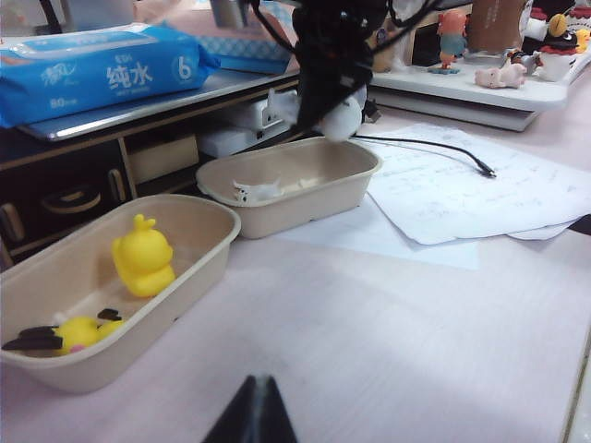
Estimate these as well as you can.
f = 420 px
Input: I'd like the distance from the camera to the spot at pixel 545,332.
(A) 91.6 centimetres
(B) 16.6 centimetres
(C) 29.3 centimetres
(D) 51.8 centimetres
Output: C
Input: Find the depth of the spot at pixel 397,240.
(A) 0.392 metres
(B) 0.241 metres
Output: A
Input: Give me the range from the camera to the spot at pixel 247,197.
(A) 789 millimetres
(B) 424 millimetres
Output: B
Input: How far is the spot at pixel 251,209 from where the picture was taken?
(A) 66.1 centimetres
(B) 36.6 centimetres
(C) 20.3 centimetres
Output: B
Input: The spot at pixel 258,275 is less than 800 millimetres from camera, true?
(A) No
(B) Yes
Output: B
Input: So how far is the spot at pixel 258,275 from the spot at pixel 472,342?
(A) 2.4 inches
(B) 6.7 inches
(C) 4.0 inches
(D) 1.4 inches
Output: B
